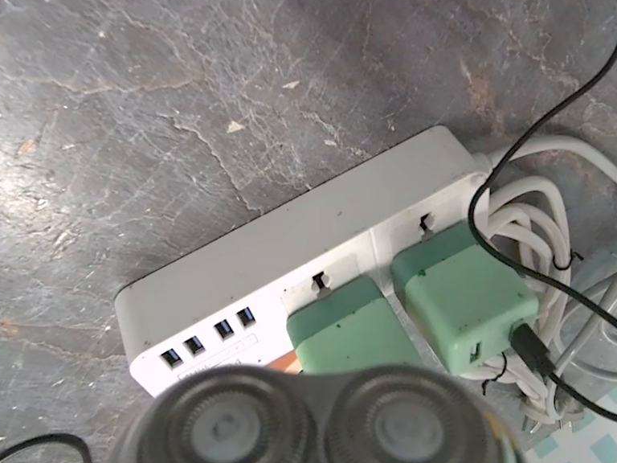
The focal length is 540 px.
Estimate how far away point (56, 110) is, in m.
0.160
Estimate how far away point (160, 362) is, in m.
0.202
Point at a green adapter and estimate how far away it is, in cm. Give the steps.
Location: (466, 298)
Opposite edges: (417, 325), (506, 265)
Size in pixels = sqrt((506 - 417)**2 + (325 - 265)**2) = 107 px
Physical size ~ 4.1 cm
Distance from the camera = focal length * physical size / size in pixels = 540 * 4.1 / 107 = 20.7 cm
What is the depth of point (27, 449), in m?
0.248
